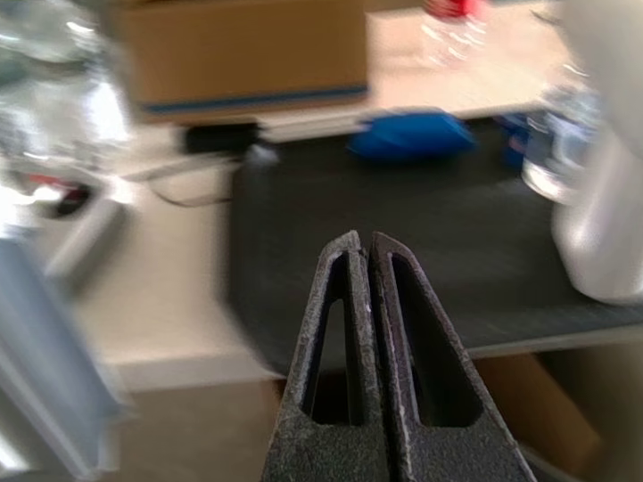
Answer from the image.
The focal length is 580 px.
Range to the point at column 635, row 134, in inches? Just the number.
14
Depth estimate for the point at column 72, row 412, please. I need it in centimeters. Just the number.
38
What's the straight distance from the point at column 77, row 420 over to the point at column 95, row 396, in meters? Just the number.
0.03
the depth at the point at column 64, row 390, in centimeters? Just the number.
37
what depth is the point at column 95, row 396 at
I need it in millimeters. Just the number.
414
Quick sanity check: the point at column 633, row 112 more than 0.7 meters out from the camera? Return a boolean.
False
